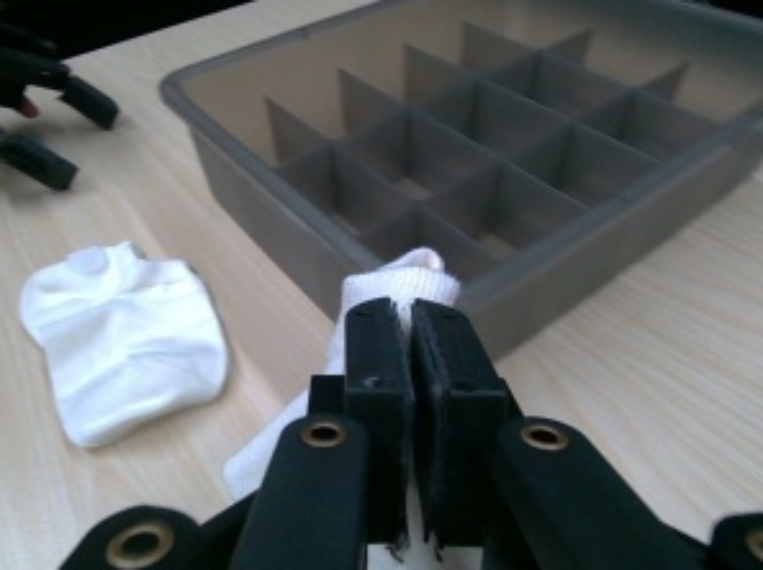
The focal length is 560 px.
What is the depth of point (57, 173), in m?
0.366
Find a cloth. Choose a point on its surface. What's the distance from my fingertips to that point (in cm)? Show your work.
Where the fingertips would meet: pixel (390, 335), depth: about 11.2 cm
Cloth: pixel (116, 309), depth: about 28.9 cm
Ahead = object depth - fingertip depth = 28.9 - 11.2 = 17.7 cm
Right of the fingertips: about -12.8 cm
Down from the fingertips: about -0.3 cm
Distance = sqrt(ahead^2 + right^2 + down^2) = sqrt(17.7^2 + (-12.8)^2 + (-0.3)^2) = 21.8 cm
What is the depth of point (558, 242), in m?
0.204
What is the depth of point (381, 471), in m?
0.076
